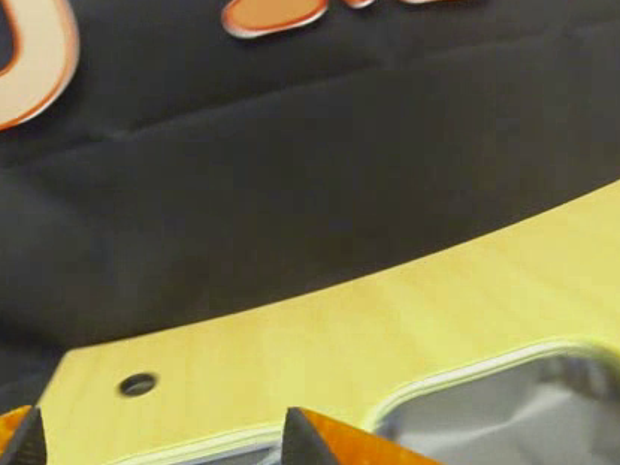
the black cloth wall seen at x=253, y=174 distance from viewpoint: 61.9 centimetres
pixel x=165, y=138–the black cloth wall seen at x=253, y=174 distance: 12.7 centimetres
deeper object, pixel x=401, y=39 vs pixel x=194, y=298: Pixel x=194, y=298
pixel x=411, y=121 z-depth: 62.8 centimetres
real distance pixel x=15, y=248 to pixel x=441, y=196: 63.2 centimetres
depth of pixel x=165, y=138: 57.4 centimetres
